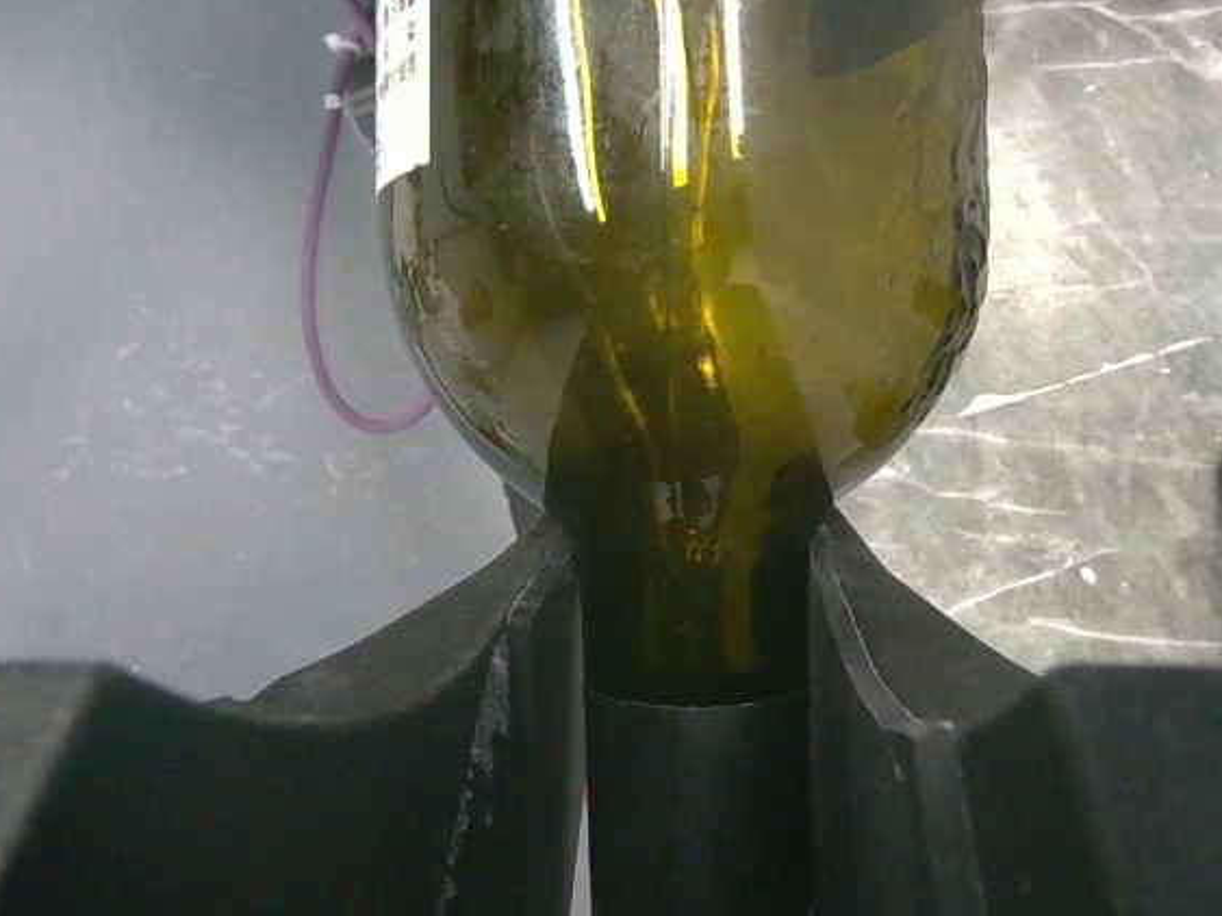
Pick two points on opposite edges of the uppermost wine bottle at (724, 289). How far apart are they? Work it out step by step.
Physical span ≈ 6.5 cm
Opposite edges: (396, 289), (982, 289)
Apparent span = 982 - 396 = 586 px
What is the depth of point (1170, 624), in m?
0.408
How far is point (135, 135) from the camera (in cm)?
53.5
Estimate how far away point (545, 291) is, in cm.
9.1
